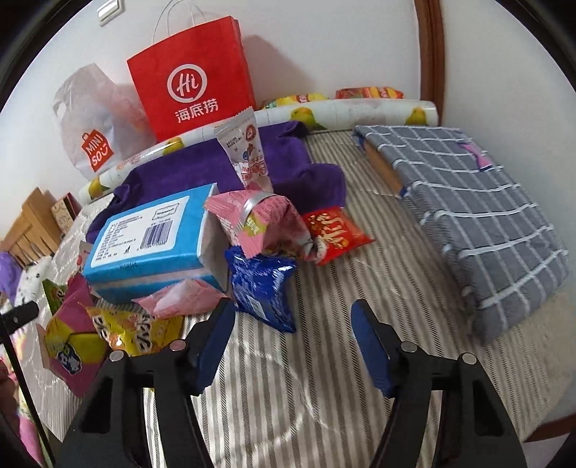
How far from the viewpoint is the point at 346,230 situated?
0.186 m

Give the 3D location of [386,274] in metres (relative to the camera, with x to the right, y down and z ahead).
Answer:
(0.080, 0.025, 0.175)

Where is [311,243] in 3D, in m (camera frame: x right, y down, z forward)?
(0.015, -0.001, 0.177)

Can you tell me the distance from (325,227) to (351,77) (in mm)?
494

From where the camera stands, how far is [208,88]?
0.326 m

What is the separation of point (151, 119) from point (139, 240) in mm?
370

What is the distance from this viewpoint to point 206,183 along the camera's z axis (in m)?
0.306

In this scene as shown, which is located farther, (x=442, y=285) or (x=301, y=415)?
(x=442, y=285)

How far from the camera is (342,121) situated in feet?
1.185

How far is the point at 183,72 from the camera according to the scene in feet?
0.944

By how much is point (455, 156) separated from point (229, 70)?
416 mm

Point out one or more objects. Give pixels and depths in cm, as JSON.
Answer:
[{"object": "blue tissue box", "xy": [151, 238], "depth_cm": 15.6}, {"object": "blue packet", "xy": [263, 284], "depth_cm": 13.0}, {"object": "red packet", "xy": [335, 230], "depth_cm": 18.6}, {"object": "striped bed", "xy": [324, 324], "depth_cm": 15.5}, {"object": "tall white-and-pink packet", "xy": [248, 151], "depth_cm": 15.7}, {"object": "grey checked cushion", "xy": [468, 216], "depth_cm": 16.5}]

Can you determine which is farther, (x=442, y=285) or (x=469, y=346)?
(x=442, y=285)

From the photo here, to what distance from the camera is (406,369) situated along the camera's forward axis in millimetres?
63

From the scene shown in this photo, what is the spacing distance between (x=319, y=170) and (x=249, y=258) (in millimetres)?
134

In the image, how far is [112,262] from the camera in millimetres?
148

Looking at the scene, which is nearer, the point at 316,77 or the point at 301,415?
the point at 301,415

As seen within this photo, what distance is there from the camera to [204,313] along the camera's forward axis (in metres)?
0.170
